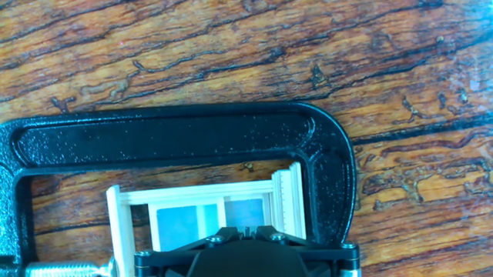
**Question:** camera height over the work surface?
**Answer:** 27.6cm

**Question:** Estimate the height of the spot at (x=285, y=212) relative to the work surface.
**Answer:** 1.8cm

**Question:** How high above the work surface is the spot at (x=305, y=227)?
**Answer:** 2.1cm

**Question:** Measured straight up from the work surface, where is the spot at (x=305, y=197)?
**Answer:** 2.0cm

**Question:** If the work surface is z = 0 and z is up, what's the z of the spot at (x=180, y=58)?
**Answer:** 0.0cm

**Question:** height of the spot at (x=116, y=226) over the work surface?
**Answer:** 2.0cm

